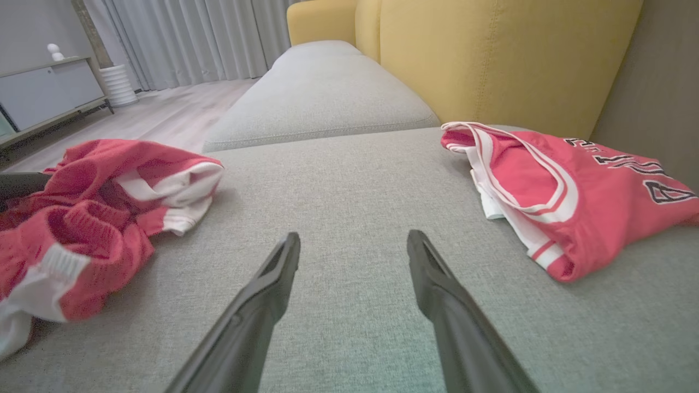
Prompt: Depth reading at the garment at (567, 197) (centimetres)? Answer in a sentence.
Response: The depth is 20.6 cm.

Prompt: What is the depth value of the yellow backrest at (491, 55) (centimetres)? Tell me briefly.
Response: About 49.3 cm.

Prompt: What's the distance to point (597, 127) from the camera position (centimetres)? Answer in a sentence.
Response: The camera is 57.5 cm from point (597, 127).

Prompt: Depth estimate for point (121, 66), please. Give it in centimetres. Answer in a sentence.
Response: Its depth is about 260.5 cm.

